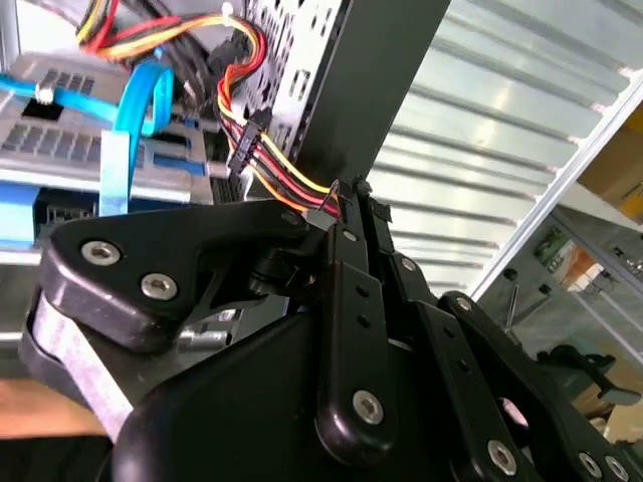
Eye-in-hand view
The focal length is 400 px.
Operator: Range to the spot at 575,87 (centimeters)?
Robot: 39.5 cm
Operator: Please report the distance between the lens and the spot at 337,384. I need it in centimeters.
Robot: 6.6 cm
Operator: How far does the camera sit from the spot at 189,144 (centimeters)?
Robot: 23.3 cm
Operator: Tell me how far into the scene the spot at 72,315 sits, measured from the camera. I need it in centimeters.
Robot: 6.7 cm
